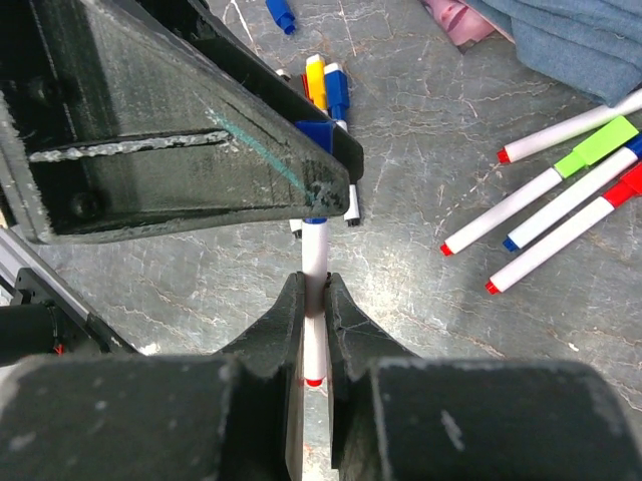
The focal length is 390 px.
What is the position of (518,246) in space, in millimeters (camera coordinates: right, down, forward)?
(104, 2, 206)

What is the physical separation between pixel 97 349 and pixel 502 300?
376 millimetres

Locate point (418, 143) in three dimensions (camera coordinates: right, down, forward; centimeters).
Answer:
(6.1, -6.1, 24.4)

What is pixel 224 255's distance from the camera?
32.1 centimetres

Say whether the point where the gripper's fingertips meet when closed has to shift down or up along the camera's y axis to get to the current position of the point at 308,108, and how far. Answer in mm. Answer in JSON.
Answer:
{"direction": "up", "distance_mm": 62}

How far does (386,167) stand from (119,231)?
183 millimetres

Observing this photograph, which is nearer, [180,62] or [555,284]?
[180,62]

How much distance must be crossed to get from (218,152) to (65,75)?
4.2 cm

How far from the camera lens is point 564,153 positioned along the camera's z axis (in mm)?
204

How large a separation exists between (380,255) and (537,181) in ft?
0.322

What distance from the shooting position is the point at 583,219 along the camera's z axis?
0.191 m

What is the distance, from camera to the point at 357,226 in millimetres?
262

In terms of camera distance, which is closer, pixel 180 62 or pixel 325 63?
pixel 180 62

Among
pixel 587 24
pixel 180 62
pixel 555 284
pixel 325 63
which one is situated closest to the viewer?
pixel 180 62

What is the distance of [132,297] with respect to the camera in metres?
0.380

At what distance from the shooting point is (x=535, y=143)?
204 mm

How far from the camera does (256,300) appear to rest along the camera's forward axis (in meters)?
0.303

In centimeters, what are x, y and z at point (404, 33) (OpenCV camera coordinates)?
(5.4, -13.5, 25.1)

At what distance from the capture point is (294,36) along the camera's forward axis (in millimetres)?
295

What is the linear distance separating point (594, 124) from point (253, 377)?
222mm

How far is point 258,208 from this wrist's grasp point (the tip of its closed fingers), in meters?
0.052

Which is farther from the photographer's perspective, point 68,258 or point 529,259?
point 68,258

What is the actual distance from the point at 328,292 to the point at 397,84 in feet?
0.595

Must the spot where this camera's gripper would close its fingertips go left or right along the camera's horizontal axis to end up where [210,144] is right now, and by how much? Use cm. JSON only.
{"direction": "left", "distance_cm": 2.7}

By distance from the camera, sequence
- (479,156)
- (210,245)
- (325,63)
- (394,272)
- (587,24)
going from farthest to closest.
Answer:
(210,245) → (325,63) → (394,272) → (479,156) → (587,24)

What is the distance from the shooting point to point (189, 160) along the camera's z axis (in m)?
0.103

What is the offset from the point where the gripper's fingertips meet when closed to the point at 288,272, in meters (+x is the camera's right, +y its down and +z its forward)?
(-0.022, 0.005, 0.139)
